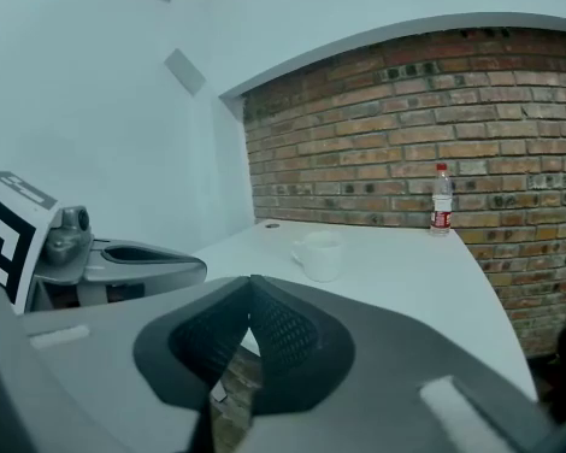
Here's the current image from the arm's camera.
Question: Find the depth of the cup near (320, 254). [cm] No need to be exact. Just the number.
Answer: 40

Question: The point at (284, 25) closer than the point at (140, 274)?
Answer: no

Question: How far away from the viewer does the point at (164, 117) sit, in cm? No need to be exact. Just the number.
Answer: 60

